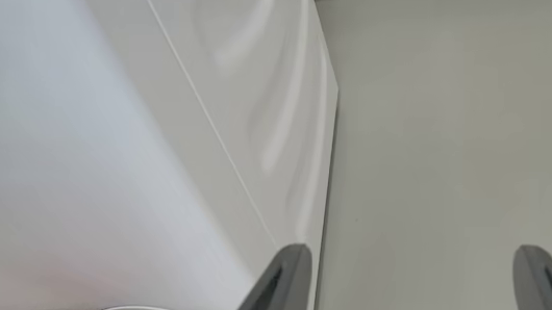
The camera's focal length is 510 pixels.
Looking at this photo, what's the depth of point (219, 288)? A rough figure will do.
Close to 39 cm.
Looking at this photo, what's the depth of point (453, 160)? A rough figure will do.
Close to 63 cm.
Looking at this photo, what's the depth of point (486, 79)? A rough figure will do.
Close to 73 cm.
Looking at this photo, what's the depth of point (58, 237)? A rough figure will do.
Close to 37 cm.
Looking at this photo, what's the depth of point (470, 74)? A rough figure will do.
Close to 76 cm.
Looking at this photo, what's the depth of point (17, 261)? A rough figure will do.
Close to 39 cm.
